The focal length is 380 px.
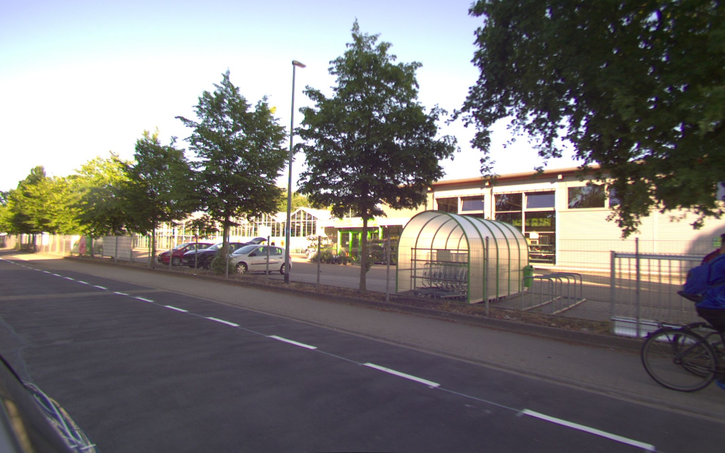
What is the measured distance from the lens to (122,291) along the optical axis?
11.5m

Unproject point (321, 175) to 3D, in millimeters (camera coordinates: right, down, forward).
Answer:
(-1087, -1487, 11639)

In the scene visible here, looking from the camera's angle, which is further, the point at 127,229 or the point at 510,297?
the point at 127,229

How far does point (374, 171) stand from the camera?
376 inches

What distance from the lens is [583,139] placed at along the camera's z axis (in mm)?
7860

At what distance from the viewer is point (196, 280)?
14.9m

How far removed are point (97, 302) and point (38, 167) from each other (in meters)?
69.3

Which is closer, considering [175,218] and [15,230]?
[175,218]

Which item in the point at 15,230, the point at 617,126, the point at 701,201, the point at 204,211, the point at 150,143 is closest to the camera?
the point at 701,201

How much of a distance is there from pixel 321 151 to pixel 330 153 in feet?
0.79

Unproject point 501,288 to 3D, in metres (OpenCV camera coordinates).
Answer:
(4.29, 1.83, 11.16)

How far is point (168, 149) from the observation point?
19.2m

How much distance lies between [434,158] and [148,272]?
15.2 metres

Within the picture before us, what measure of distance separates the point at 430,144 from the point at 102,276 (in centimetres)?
1559

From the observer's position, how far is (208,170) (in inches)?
621

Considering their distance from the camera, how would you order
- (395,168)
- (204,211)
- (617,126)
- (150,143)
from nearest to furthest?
(617,126) < (395,168) < (204,211) < (150,143)

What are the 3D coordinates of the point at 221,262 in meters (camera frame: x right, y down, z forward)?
(-5.52, 1.48, 15.36)

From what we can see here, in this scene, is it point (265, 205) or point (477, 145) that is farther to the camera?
point (265, 205)

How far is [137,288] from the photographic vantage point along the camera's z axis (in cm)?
1242

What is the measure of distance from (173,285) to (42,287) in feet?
11.9

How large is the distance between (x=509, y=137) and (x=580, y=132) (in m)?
1.32

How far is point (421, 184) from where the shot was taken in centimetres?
1069

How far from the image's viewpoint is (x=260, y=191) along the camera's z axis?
50.4ft
